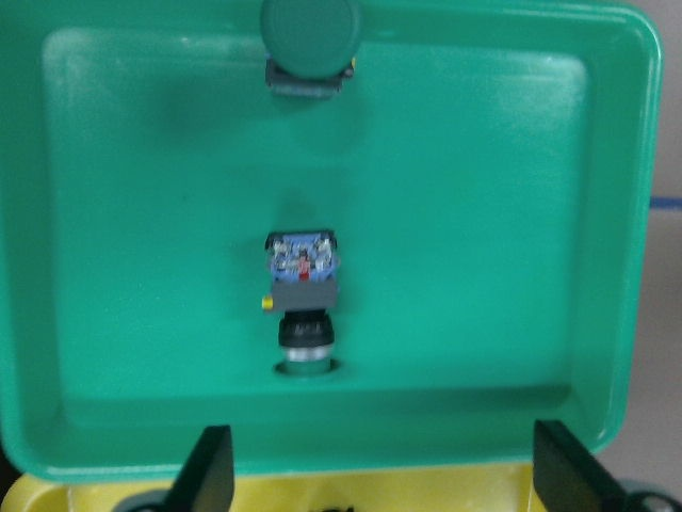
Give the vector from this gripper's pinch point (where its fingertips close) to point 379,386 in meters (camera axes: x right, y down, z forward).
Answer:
(0.008, 0.019, 0.131)

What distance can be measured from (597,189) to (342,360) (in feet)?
0.574

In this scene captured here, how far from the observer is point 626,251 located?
26.9cm

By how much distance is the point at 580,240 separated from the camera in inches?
11.31

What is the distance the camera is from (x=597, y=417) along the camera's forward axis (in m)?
0.288

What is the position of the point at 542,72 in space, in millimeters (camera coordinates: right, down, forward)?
(106, -98, 267)

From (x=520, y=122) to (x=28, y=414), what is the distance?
0.988ft

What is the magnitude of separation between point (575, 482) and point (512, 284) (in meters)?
0.178

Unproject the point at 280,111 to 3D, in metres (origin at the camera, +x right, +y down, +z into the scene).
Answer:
(-0.034, -0.073, 0.254)

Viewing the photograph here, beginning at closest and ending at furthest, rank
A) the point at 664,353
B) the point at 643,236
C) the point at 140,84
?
the point at 140,84
the point at 643,236
the point at 664,353

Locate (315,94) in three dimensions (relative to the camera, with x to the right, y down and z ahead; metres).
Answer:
(-0.016, -0.081, 0.251)

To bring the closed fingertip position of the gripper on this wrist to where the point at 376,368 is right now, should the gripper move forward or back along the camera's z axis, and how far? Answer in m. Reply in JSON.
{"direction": "forward", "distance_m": 0.129}

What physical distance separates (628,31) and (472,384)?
21.0 cm

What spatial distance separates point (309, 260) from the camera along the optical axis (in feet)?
0.798

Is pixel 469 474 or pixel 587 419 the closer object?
pixel 587 419

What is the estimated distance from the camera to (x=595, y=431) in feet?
0.941

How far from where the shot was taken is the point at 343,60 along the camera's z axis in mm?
183

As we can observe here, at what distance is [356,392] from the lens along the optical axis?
11.40 inches

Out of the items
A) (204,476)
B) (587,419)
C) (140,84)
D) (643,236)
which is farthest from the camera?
(587,419)

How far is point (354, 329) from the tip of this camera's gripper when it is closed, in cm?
12.4

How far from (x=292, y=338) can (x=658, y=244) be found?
0.742ft

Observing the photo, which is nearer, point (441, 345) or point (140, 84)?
point (140, 84)

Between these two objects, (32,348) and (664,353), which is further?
(664,353)

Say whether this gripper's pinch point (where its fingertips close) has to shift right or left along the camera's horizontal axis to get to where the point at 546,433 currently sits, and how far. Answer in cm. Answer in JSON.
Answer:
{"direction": "right", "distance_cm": 4.4}

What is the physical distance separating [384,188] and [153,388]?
0.169 meters

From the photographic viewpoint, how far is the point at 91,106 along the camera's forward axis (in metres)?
0.243

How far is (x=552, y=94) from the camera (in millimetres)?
270
